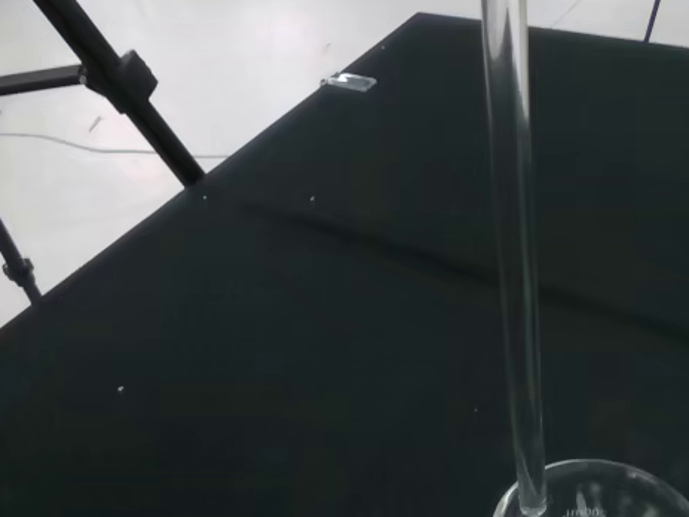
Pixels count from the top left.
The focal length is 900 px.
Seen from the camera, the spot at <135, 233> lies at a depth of 0.62 m.
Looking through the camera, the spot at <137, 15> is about 2.73 m away.
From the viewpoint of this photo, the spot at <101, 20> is 2.73 m away.
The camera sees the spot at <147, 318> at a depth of 0.55 m.
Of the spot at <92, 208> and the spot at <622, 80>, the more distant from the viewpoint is the spot at <92, 208>.
